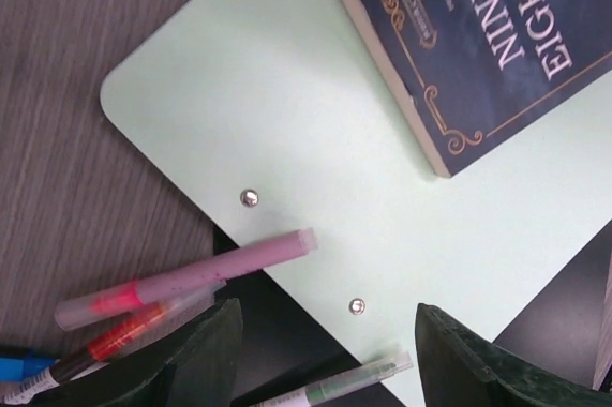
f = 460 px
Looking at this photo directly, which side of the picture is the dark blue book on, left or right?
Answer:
Right.
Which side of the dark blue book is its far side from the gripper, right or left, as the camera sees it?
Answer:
Right.
